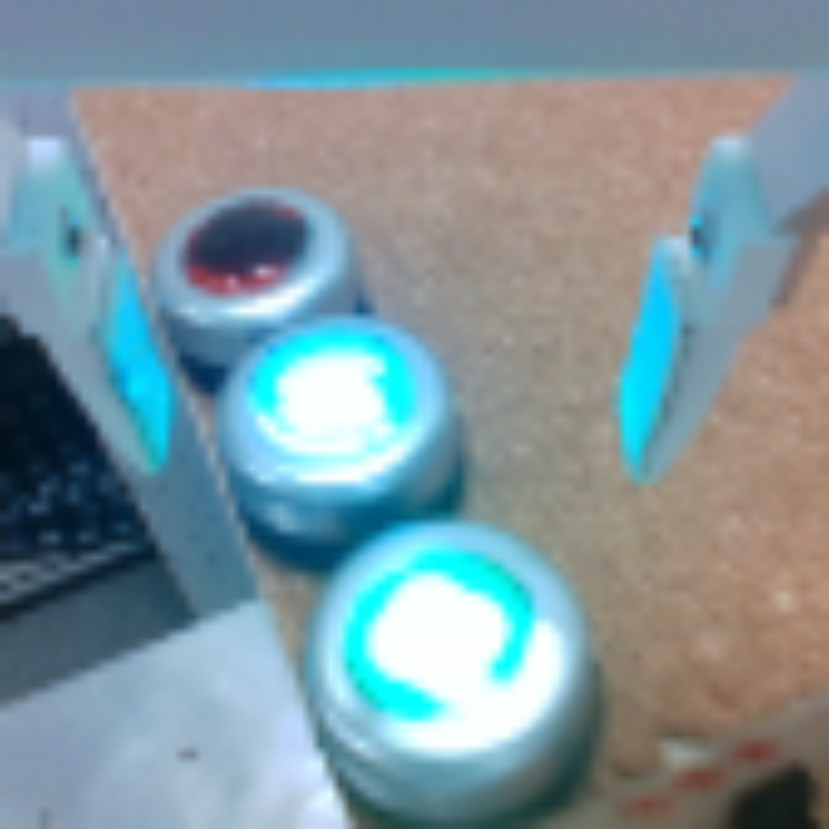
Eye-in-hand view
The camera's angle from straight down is 42°.
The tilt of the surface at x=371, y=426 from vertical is 72°.
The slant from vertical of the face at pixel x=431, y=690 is 73°.
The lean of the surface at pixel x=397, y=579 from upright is 84°.
